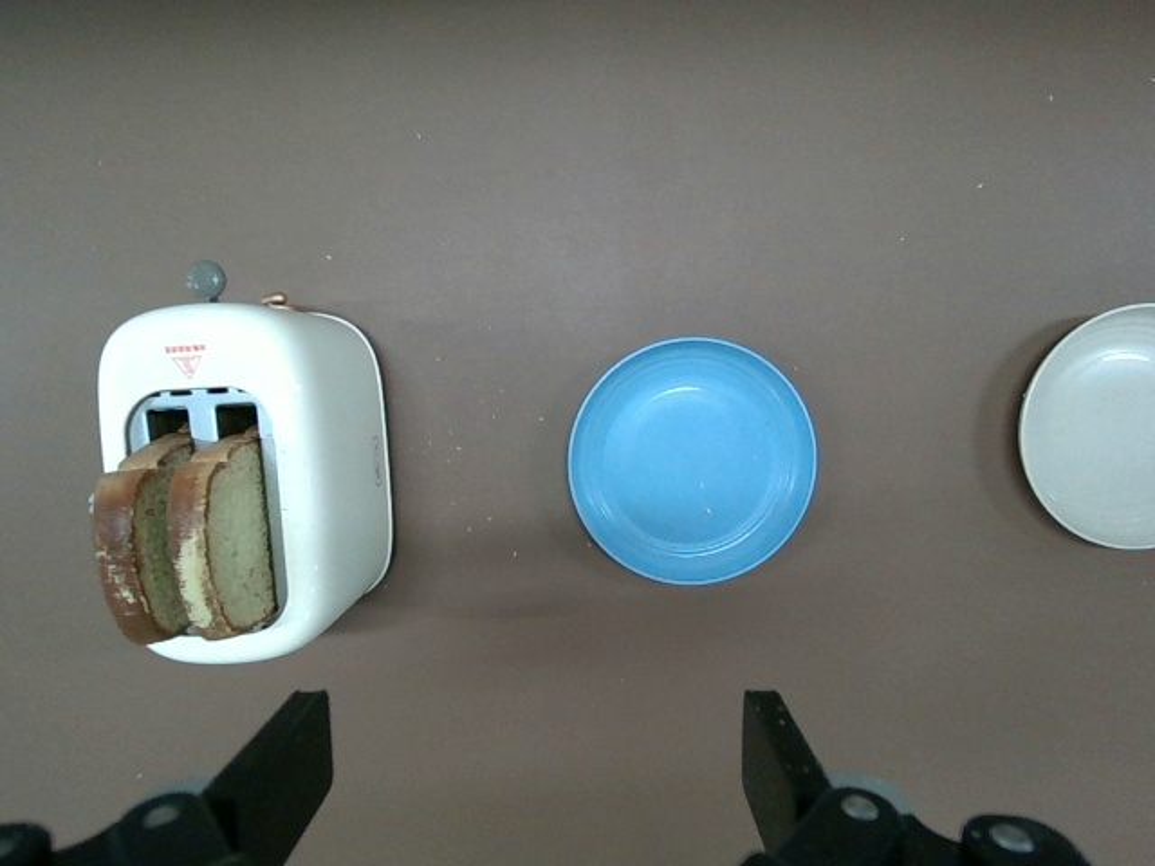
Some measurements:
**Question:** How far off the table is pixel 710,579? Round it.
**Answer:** About 0.02 metres.

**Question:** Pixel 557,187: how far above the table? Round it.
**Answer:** About 0.00 metres.

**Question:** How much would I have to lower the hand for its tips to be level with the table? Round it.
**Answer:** About 0.42 metres.

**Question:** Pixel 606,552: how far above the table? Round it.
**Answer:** About 0.02 metres.

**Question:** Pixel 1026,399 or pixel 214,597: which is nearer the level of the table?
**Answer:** Pixel 1026,399.

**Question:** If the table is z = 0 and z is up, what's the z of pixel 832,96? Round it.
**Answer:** About 0.00 metres.

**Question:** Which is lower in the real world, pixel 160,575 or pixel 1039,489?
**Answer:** Pixel 1039,489.

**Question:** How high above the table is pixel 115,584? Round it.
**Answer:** About 0.23 metres.

